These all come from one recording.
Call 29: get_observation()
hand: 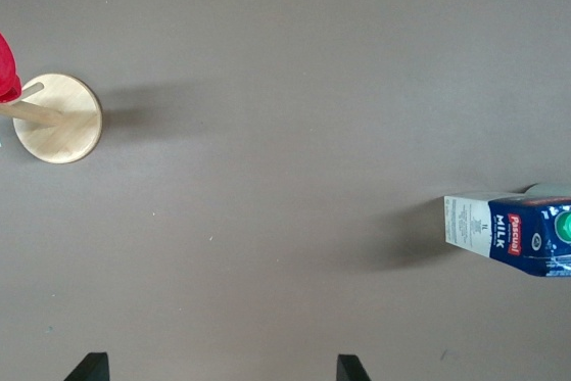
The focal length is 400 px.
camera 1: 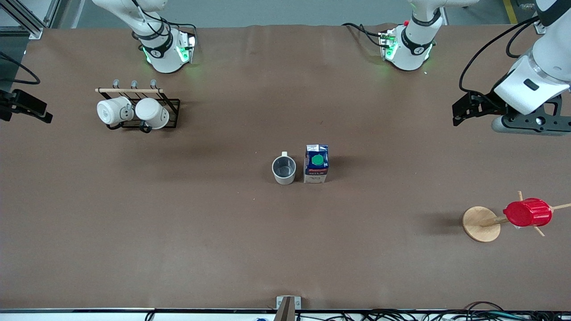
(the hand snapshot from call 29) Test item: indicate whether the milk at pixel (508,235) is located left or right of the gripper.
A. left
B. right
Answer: B
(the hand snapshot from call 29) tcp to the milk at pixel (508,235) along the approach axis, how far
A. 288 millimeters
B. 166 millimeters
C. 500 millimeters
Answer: A
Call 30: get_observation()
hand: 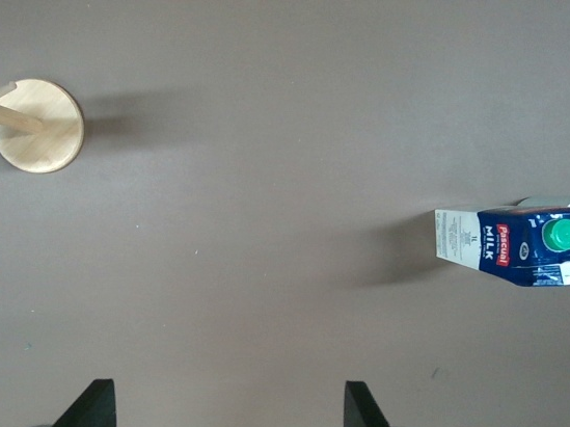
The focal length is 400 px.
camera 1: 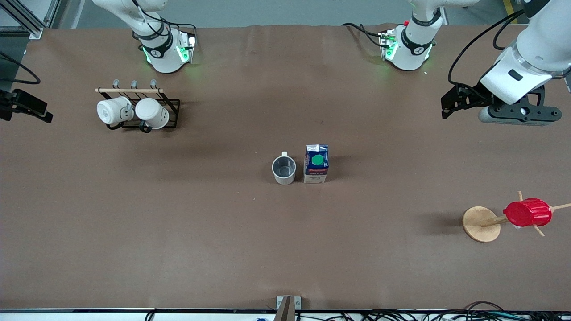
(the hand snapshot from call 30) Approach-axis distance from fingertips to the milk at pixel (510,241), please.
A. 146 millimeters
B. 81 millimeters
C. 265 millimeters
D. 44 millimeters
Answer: C
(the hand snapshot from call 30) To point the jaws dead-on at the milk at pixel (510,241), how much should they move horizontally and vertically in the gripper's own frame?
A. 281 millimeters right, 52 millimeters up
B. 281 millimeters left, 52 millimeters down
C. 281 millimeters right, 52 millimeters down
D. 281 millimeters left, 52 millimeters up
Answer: A
